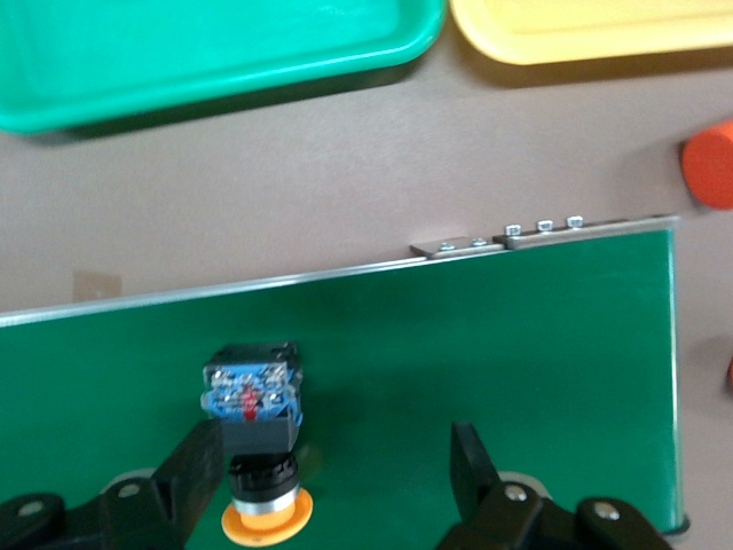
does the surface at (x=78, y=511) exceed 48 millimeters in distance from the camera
Yes
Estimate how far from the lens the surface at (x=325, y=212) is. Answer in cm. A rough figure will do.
26 centimeters
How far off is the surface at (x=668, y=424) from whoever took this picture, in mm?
212 millimeters
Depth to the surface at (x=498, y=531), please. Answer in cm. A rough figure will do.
9 centimeters
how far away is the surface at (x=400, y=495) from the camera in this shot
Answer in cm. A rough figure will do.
21 centimeters
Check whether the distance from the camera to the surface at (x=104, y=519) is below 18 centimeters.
Yes
